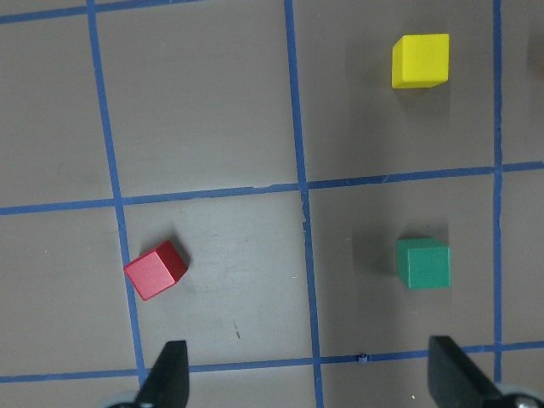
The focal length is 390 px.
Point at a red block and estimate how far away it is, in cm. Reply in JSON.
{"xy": [159, 268], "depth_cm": 47.2}
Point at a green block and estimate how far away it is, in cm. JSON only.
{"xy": [423, 257], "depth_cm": 45.8}
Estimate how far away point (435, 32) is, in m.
0.47
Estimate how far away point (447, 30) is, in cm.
46.4
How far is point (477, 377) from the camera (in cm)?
11.4
